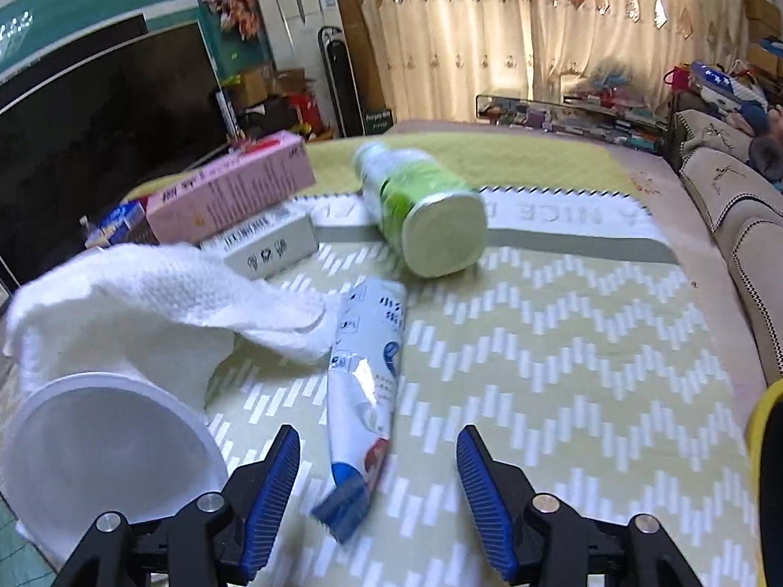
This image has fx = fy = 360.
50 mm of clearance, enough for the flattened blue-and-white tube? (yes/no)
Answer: yes
